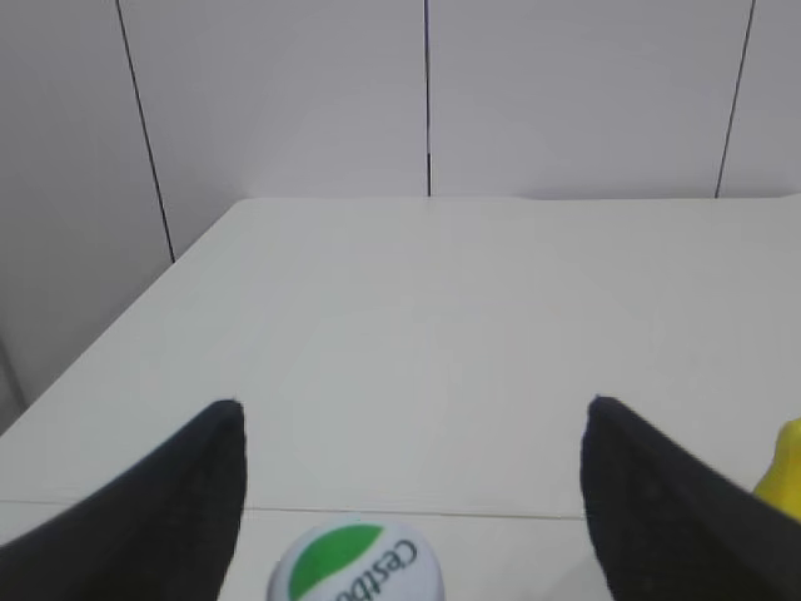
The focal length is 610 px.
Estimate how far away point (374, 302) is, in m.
0.600
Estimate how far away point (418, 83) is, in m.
0.814
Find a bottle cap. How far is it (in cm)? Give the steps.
Pixel: (354, 566)
Opposite edges: (279, 560), (437, 560)
Apparent size = 437 - 279 = 158 px
Actual size ≈ 2.9 cm
Depth = focal length · actual size / apparent size = 610 · 2.9 / 158 = 11.2 cm
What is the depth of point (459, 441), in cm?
41.6
